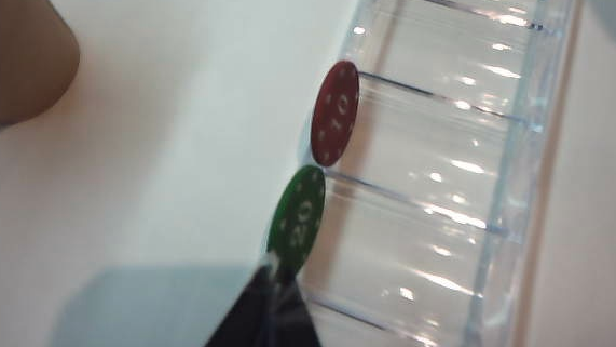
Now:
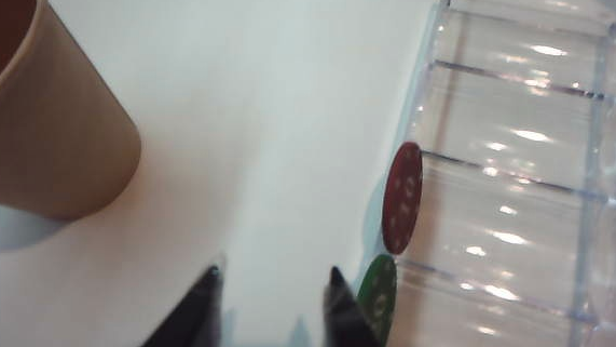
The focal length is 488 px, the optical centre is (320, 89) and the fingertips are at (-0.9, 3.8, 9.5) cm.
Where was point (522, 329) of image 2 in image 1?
[441, 238]
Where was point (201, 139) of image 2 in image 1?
[140, 54]
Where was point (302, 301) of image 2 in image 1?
[234, 207]
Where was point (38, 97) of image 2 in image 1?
out of view
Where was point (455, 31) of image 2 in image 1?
out of view
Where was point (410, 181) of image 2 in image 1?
[343, 98]
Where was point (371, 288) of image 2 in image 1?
[294, 194]
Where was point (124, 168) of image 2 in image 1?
[60, 77]
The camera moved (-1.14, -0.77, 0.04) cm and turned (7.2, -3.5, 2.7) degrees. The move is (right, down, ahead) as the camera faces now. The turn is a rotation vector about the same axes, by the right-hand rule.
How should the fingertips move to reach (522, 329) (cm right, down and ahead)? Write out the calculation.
Match in image 1: (441, 238)
Lens distortion: small
Corrected for the turn = (441, 238) rotated by (-7.2, 3.5, -2.7) degrees = (489, 304)
Parallax in x = 489 − 522 = -33 px
Pixels from centre = 489 − 320 = 169 px
Depth = (focal length × move right − pixels from centre × move ahead) / parallax = (488 × (-1.14) − 169 × 0.04) / (-33) = (-556.32 − 6.76) / (-33) = -563.08 / (-33) = 17.1 cm
Right of the camera = (x − centre x) × depth / focal length = (522 − 320) × 17.1 / 488 = 7.1 cm
Down from the camera = (y − centre y) × depth / focal length = (329 − 89) × 17.1 / 488 = 8.4 cm
From the fingertips = (right, down, depth) − fingertips = (7.1, 8.4, 17.1) − (-0.9, 3.8, 9.5) = (8.0, 4.6, 7.6) cm
Is that point where the fingertips would close? no
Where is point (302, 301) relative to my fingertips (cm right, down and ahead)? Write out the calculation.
Match in image 1: (234, 207)
Lens distortion: small
Corrected for the turn = (234, 207) rotated by (-7.2, 3.5, -2.7) degrees = (269, 276)
Parallax in x = 269 − 302 = -33 px
Pixels from centre = 269 − 320 = -51 px
Depth = (focal length × move right − pixels from centre × move ahead) / parallax = (488 × (-1.14) − (-51) × 0.04) / (-33) = (-556.32 − (-2.04)) / (-33) = -554.28 / (-33) = 16.8 cm
Right of the camera = (x − centre x) × depth / focal length = (302 − 320) × 16.8 / 488 = -0.6 cm
Down from the camera = (y − centre y) × depth / focal length = (301 − 89) × 16.8 / 488 = 7.3 cm
From the fingertips = (right, down, depth) − fingertips = (-0.6, 7.3, 16.8) − (-0.9, 3.8, 9.5) = (0.3, 3.5, 7.3) cm
Is that point where the fingertips would close? no
